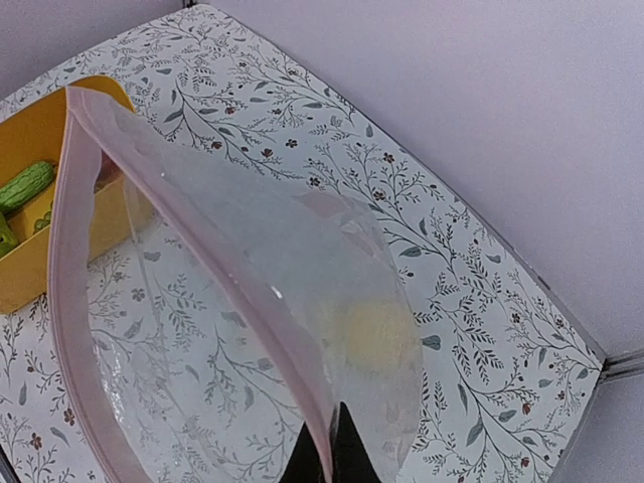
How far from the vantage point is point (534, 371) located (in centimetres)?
38.4

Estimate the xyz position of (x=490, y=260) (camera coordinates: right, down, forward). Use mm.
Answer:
(239, 30, 451)

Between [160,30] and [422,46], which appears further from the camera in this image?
[160,30]

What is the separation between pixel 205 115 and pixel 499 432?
0.605m

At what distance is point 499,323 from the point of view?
409 mm

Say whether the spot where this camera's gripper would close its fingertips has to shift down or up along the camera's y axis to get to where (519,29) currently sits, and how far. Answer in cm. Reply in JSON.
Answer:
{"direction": "up", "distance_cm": 28.8}

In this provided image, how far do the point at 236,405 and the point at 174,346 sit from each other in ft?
0.300

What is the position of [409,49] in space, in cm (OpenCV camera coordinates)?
(11.9, -26.4, 41.9)

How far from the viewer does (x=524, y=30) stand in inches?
11.39

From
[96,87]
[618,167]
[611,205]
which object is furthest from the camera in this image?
[96,87]

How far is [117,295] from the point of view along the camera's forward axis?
0.341 m

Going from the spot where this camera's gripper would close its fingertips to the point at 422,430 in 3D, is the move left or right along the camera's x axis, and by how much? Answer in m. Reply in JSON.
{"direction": "right", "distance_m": 0.110}

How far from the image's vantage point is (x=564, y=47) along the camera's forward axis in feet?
0.880

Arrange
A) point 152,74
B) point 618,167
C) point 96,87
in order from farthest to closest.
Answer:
point 152,74
point 96,87
point 618,167

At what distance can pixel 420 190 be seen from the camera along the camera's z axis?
1.586 feet

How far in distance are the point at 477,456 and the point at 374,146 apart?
45.3cm

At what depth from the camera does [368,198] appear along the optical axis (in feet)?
1.509

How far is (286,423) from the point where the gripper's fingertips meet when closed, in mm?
268

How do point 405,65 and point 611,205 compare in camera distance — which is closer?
point 611,205

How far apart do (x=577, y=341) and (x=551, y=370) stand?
0.080m

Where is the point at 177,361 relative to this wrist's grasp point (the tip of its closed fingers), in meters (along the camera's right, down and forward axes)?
(-0.157, 0.079, 0.235)

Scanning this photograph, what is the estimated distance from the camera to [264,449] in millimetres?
303

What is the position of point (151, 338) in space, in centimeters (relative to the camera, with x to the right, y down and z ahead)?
(-18.8, 10.9, 33.3)

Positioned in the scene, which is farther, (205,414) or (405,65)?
(405,65)

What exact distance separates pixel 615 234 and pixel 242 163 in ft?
1.691

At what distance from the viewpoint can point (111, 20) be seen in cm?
56.4

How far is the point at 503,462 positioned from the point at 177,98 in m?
0.707
